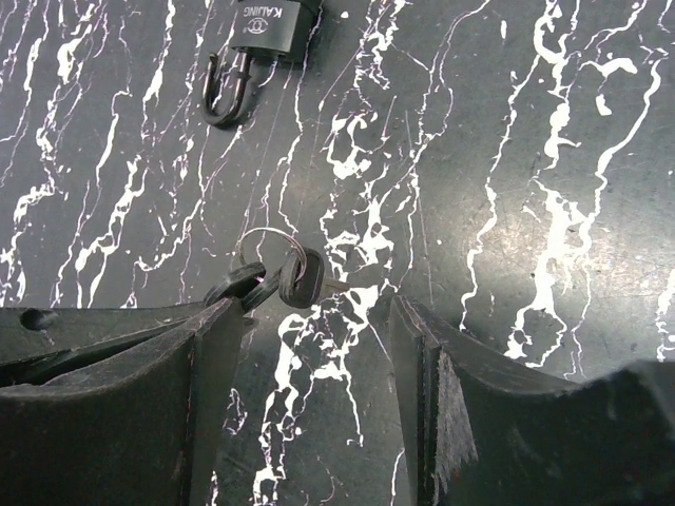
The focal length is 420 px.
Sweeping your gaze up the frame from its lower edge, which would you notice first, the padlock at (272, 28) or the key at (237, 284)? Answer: the key
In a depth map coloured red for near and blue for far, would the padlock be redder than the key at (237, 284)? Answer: no
